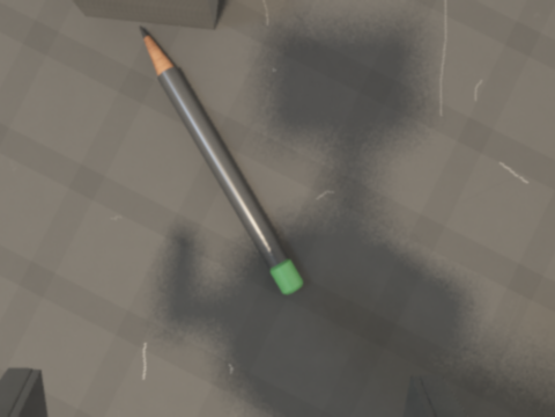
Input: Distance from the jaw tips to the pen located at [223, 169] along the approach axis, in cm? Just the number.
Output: 10.7
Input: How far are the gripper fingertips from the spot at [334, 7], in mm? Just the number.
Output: 154
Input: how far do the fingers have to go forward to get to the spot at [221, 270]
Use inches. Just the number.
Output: 3.9
